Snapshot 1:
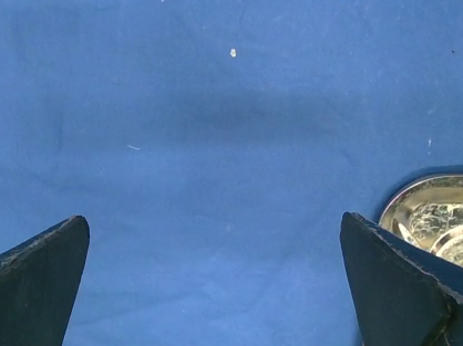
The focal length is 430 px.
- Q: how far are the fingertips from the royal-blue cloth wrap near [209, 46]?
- Around 103 millimetres
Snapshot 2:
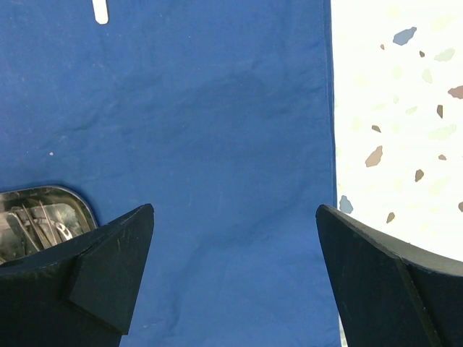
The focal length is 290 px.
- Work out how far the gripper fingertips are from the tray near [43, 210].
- Around 220 millimetres
